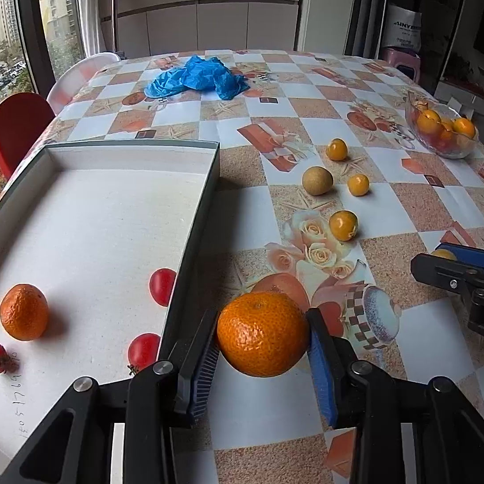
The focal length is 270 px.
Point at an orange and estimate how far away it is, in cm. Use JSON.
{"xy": [261, 329], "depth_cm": 9.5}
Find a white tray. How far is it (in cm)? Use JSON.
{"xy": [94, 215], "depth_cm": 20.5}
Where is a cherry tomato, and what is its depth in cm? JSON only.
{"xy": [163, 277], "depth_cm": 15.9}
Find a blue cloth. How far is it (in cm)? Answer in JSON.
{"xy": [199, 73], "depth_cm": 34.5}
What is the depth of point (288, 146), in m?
0.28
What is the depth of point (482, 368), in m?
0.15
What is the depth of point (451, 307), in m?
0.18
